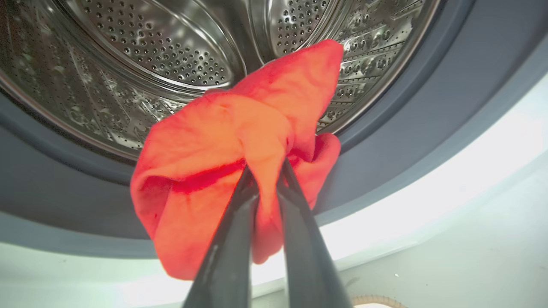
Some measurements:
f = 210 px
farther target (point <431, 186>, point <125, 241>) ... point <431, 186>
farther target (point <460, 70>, point <359, 164>) ... point <359, 164>
farther target (point <440, 125>, point <349, 248>) ... point <349, 248>
range to point <426, 109> ... 184 mm
spatial distance point <460, 70> to point <440, 125> ... 44 mm
